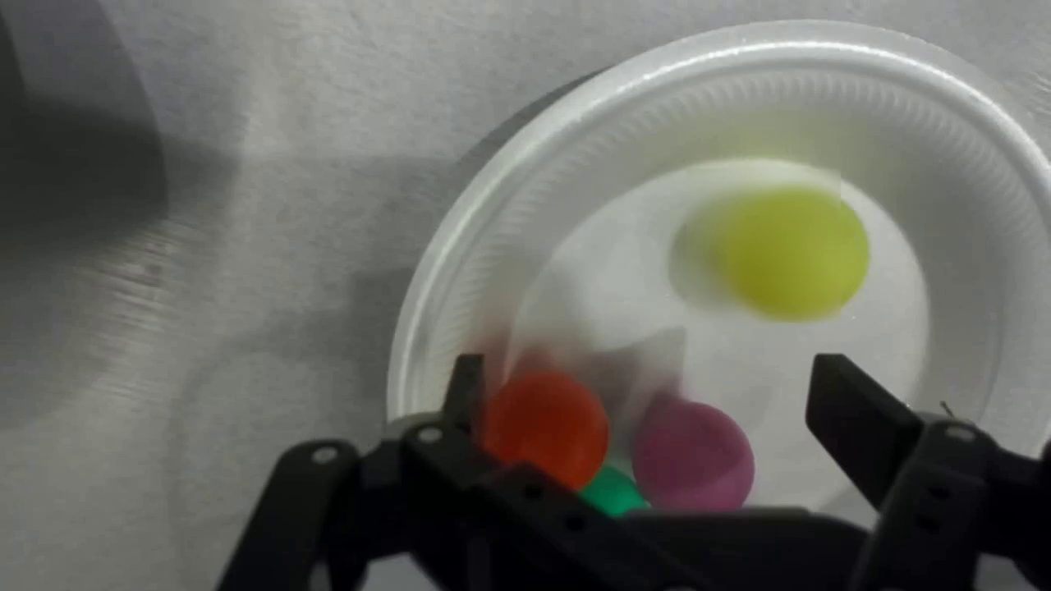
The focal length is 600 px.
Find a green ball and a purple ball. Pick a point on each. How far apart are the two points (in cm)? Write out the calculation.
Green ball: pixel (612, 492), depth: about 19.1 cm
Purple ball: pixel (695, 455), depth: about 19.0 cm
Difference across the image: about 2.8 cm
Depth difference = 19.1 - 19.0 = 0.1 cm
Total distance = sqrt(difference across the image^2 + depth difference^2) = sqrt(2.8^2 + 0.1^2) = 2.8 cm
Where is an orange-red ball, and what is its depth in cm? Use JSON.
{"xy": [546, 428], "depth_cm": 17.1}
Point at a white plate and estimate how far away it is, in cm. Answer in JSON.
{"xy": [962, 245], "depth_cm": 19.4}
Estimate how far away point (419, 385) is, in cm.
17.9
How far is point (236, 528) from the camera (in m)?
0.219
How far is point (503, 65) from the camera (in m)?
0.172
